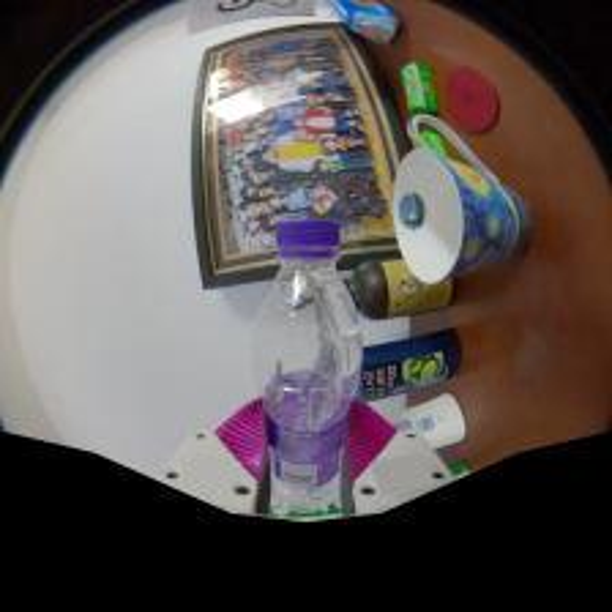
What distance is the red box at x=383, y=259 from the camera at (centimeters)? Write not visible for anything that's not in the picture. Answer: not visible
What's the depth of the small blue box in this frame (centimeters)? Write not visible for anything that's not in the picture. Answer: I'd estimate 25.5 cm.
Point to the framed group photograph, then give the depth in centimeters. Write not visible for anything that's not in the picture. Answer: x=296, y=143, 30.0 cm
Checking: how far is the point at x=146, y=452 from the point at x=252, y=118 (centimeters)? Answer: 89.4 cm or so.
